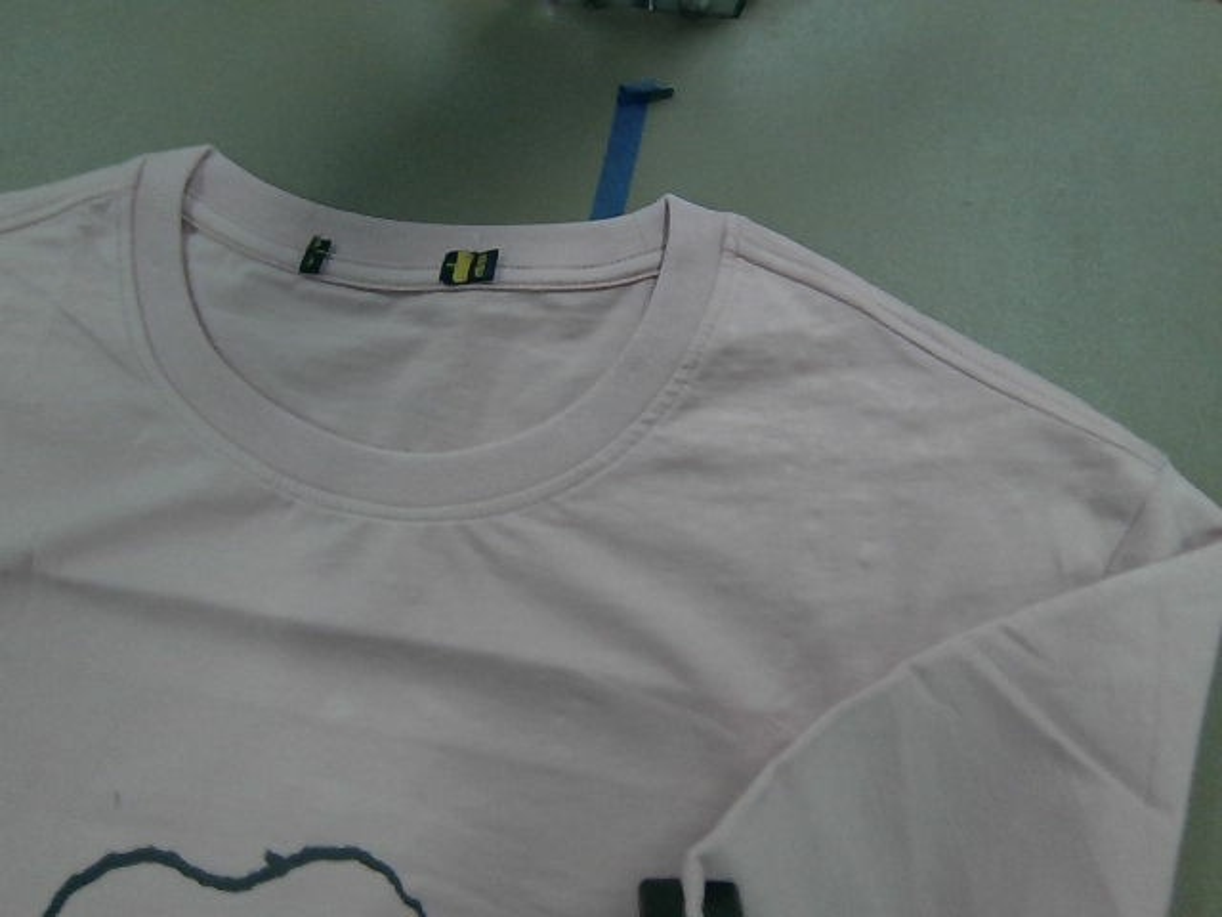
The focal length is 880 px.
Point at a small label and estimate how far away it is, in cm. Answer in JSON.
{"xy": [464, 268], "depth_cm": 27.1}
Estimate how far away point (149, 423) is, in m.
0.26
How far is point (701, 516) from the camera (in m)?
0.24
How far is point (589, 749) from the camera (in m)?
0.22
